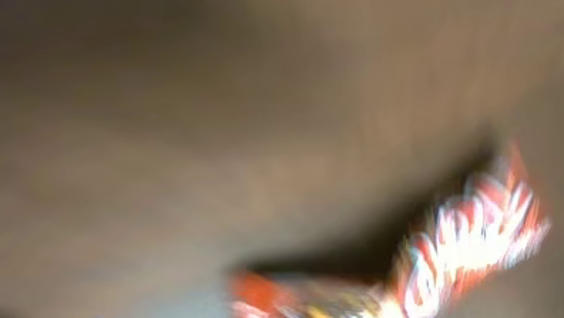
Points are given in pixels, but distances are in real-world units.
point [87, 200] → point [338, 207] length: 11.2 centimeters
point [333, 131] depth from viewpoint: 23.1 centimeters
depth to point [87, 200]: 20.1 centimeters
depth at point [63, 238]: 19.8 centimeters
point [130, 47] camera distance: 21.0 centimeters
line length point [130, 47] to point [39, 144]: 5.4 centimeters
